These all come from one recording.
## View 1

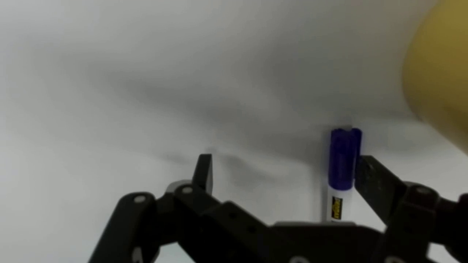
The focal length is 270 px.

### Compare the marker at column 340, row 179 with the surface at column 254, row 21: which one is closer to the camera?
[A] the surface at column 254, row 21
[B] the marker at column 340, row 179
[A]

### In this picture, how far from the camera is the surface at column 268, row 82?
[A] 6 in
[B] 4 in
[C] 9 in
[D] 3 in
[A]

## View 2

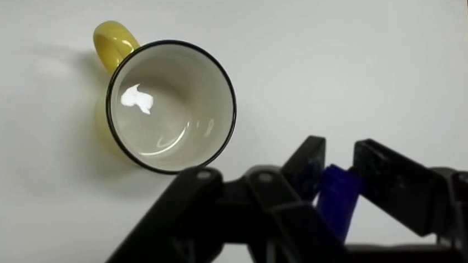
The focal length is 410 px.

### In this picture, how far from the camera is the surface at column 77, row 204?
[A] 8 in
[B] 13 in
[B]

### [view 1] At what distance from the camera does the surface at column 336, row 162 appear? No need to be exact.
6 in

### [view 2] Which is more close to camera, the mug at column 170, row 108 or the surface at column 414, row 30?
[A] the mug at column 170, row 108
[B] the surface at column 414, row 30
[A]

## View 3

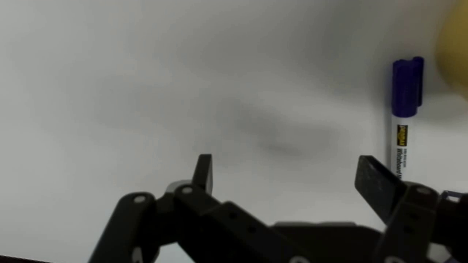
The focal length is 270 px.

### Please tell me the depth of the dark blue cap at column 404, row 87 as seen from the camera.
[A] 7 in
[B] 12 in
[A]

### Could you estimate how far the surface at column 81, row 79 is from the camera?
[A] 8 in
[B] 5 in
[A]

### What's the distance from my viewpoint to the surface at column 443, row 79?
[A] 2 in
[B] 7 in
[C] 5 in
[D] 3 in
[B]

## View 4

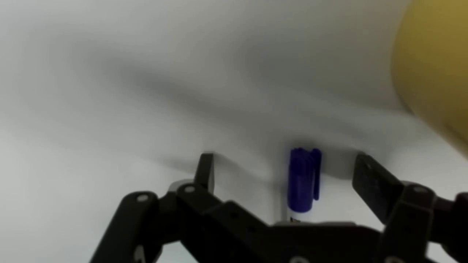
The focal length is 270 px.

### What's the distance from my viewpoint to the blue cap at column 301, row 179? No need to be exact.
6 in

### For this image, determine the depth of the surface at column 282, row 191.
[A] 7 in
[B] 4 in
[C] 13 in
[A]

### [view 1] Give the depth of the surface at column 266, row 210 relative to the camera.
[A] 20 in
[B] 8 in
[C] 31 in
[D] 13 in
[B]

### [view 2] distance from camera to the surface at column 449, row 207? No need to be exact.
4 in

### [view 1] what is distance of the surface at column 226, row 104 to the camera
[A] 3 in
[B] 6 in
[B]

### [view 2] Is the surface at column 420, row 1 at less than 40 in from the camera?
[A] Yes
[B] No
[A]

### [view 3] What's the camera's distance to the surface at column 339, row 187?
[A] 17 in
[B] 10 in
[B]

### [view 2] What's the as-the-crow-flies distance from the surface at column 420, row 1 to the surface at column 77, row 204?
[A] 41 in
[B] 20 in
[B]

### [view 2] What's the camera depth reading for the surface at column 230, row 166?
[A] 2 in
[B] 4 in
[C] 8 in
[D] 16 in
[D]

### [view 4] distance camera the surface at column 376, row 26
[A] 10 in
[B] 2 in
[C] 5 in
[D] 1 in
[C]

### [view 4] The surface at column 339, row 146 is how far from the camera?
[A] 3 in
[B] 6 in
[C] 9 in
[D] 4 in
[B]

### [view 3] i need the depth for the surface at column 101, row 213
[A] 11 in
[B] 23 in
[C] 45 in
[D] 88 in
[A]

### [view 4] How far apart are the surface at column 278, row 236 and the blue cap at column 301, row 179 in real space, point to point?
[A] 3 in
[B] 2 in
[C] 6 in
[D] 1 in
[A]

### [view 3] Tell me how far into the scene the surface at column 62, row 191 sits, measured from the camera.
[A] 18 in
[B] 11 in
[B]

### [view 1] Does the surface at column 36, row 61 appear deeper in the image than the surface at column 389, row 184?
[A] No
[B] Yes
[B]

